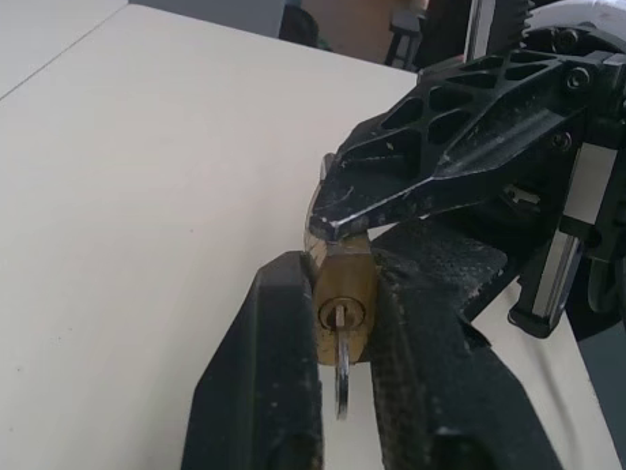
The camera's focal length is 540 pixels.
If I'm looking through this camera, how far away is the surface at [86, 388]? 21.8 cm.
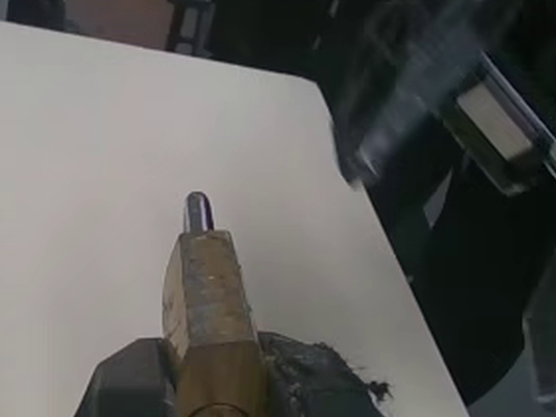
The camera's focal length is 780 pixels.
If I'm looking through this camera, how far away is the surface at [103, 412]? 7.4 cm.
